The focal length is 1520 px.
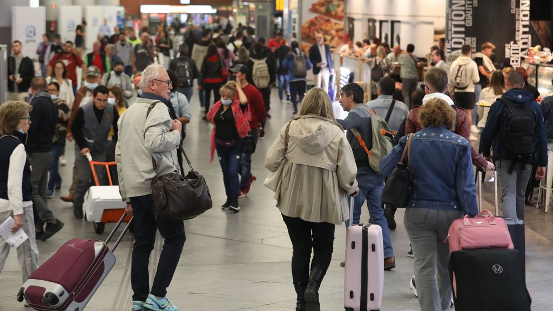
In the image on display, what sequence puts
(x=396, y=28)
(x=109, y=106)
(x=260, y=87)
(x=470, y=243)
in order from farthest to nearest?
(x=396, y=28), (x=260, y=87), (x=109, y=106), (x=470, y=243)

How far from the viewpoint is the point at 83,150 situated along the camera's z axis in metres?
17.5

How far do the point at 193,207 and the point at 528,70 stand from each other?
1656 cm

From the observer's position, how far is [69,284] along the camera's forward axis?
982 cm

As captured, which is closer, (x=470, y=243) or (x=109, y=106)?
(x=470, y=243)

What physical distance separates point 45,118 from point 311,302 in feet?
23.2

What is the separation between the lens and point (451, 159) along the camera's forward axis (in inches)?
383

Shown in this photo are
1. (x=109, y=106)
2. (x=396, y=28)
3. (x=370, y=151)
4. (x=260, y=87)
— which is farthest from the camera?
(x=396, y=28)

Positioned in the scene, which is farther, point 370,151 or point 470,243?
point 370,151

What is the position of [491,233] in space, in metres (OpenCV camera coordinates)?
(1.29, 0.47, 9.16)

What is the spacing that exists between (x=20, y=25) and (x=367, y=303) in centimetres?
3942

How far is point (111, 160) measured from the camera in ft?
58.6

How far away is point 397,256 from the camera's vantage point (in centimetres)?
1477

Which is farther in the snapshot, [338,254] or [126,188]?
[338,254]

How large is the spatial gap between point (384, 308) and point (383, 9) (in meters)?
40.4

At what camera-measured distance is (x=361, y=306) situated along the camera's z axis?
10211 mm

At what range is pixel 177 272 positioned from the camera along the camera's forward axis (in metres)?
13.9

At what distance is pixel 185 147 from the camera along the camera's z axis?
28203 millimetres

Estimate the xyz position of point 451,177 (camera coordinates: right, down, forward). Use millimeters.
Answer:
(1117, 140, 9742)

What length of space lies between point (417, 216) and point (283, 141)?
1205 millimetres

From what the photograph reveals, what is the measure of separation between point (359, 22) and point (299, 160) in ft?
156

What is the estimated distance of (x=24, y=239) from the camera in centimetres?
1144

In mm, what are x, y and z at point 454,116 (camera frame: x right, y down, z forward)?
(1155, -251, 9891)
